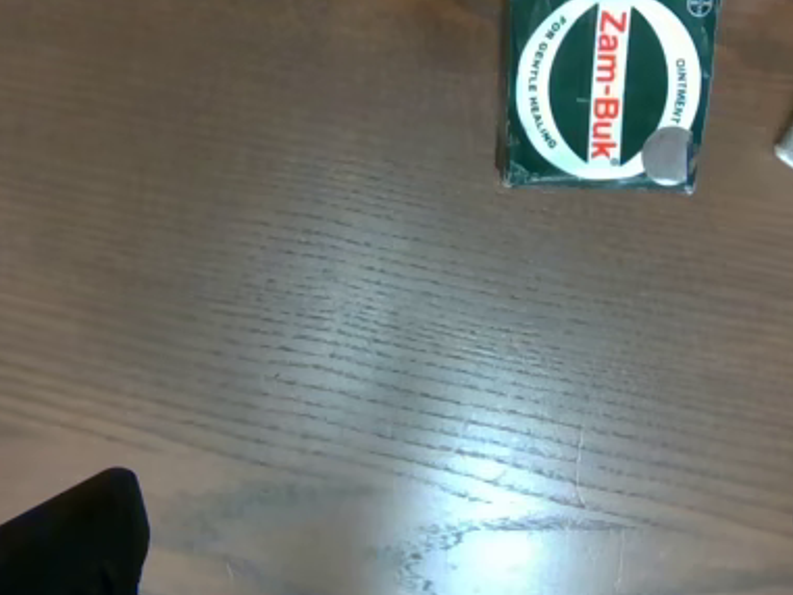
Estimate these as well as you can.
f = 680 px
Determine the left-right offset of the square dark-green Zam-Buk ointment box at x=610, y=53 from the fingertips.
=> My estimate is 44 millimetres right.
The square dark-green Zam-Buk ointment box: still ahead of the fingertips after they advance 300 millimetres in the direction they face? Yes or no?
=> no
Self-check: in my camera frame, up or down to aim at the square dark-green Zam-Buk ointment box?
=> Up.
